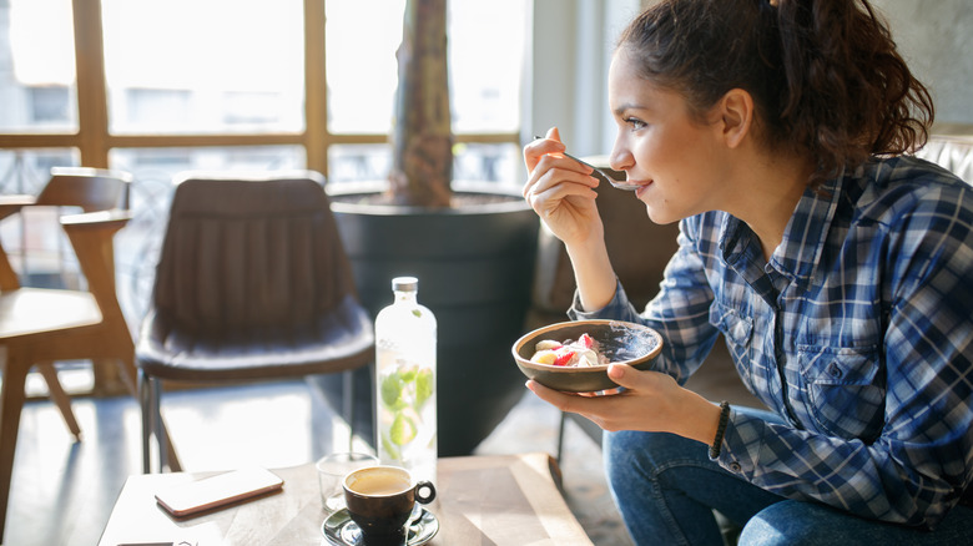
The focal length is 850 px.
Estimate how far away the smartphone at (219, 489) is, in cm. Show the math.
Edges: (160, 506), (278, 476)
Real span across the line of sight ~ 17.2 cm
Apparent span = sqrt((278 - 160)**2 + (506 - 476)**2) = 122 px
Depth = focal length * real span / apparent span = 850 * 17.2 / 122 = 119.8 cm
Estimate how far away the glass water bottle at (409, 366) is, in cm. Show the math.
Edges: (412, 276), (412, 476)
Real span across the line of sight ~ 31.0 cm
Apparent span = 476 - 276 = 200 px
Depth = focal length * real span / apparent span = 850 * 31.0 / 200 = 131.8 cm
